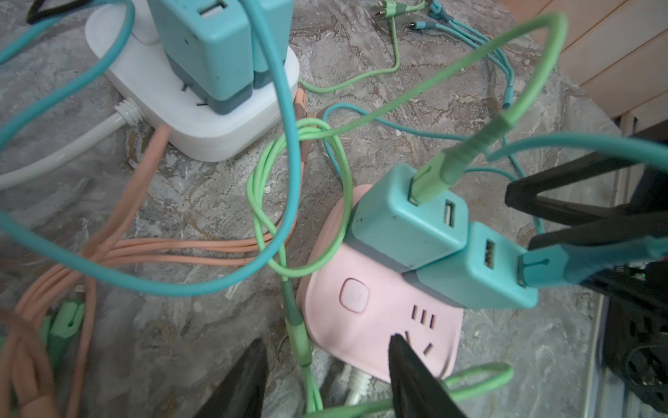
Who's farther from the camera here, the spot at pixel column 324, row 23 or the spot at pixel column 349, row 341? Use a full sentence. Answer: Depth comparison of the spot at pixel column 324, row 23 and the spot at pixel column 349, row 341: the farther is the spot at pixel column 324, row 23.
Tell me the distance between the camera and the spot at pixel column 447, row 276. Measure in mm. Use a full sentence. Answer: The camera is separated from the spot at pixel column 447, row 276 by 109 mm.
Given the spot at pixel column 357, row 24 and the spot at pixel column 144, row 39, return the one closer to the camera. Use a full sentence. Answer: In this photo, of the spot at pixel column 357, row 24 and the spot at pixel column 144, row 39, the one closer to the camera is the spot at pixel column 144, row 39.
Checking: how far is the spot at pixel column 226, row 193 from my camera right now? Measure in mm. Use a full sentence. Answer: In camera coordinates, the spot at pixel column 226, row 193 has a depth of 151 mm.
